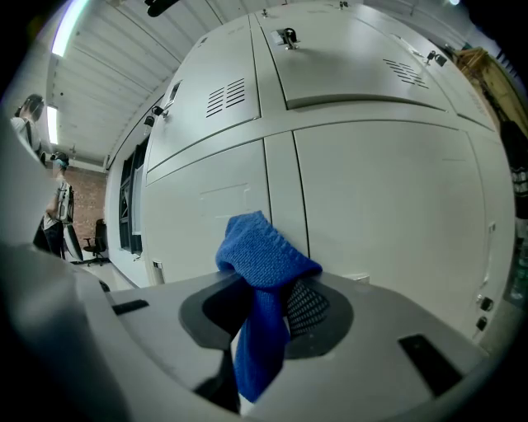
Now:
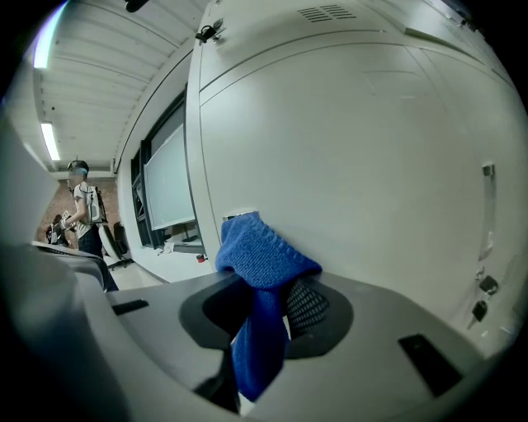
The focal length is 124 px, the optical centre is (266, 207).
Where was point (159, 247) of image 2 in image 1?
[136, 253]
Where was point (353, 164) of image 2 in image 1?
[187, 255]
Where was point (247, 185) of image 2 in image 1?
[158, 248]
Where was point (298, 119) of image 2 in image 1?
[172, 223]
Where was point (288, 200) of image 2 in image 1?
[169, 262]
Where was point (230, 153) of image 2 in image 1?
[153, 228]
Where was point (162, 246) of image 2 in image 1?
[139, 252]
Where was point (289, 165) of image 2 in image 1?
[168, 245]
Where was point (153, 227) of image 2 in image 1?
[133, 232]
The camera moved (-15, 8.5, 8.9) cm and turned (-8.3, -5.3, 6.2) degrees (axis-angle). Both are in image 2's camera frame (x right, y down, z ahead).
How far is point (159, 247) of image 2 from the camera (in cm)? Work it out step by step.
In image 1: (136, 253)
Lens distortion: too large to triangulate
Depth ≈ 178.1 cm
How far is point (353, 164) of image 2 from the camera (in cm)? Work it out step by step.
In image 1: (187, 255)
Lens distortion: too large to triangulate
Depth ≈ 7.7 cm
